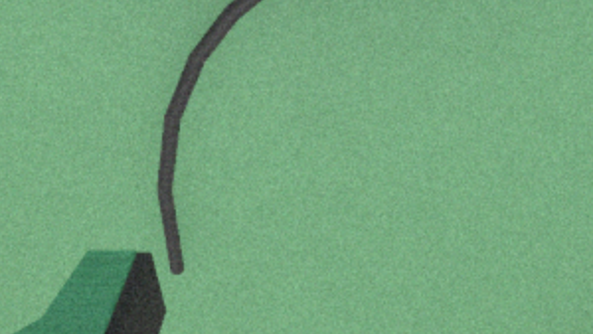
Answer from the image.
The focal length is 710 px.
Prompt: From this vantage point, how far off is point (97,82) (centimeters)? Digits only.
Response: 24.0

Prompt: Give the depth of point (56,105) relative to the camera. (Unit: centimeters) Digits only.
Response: 24.8

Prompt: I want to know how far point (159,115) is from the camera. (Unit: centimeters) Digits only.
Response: 24.8

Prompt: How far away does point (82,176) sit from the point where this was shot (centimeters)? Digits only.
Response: 26.8

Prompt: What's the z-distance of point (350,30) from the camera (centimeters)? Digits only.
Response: 22.0

